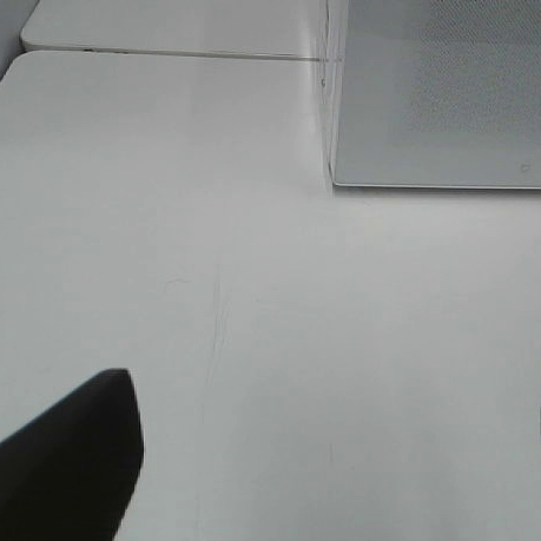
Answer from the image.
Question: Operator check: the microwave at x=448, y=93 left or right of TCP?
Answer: right

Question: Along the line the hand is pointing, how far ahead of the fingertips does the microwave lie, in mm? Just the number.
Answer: 376

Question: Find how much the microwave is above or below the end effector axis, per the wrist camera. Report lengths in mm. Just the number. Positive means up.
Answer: 29

